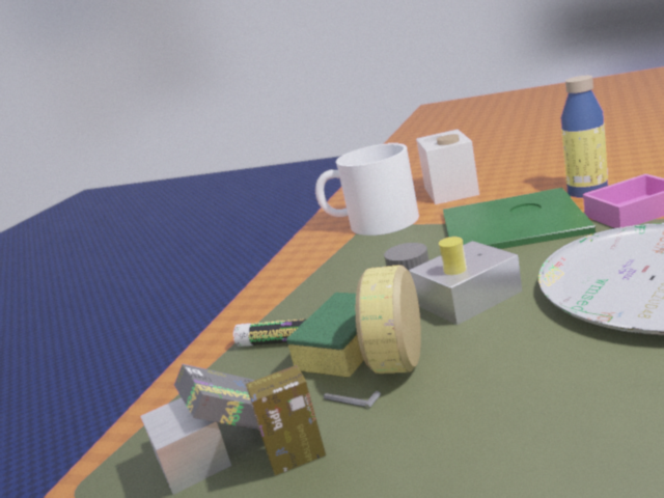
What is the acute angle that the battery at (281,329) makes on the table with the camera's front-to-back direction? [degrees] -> 72
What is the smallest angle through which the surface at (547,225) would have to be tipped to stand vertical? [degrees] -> 90
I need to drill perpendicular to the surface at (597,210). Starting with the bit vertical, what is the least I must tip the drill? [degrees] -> 90
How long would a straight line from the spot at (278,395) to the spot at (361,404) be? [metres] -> 0.092
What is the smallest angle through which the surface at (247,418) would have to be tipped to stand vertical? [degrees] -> 0
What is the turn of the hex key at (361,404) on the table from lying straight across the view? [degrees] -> 32
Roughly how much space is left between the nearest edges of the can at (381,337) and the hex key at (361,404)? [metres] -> 0.016
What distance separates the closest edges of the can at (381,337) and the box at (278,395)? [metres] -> 0.061
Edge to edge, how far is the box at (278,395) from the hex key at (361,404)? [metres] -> 0.041
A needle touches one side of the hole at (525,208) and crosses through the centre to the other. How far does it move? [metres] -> 0.036
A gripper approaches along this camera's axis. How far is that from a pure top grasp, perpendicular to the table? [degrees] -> 69
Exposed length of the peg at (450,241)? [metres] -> 0.029
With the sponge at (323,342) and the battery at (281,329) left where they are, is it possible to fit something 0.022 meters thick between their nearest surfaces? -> No.
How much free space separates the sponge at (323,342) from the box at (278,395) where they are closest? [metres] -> 0.075
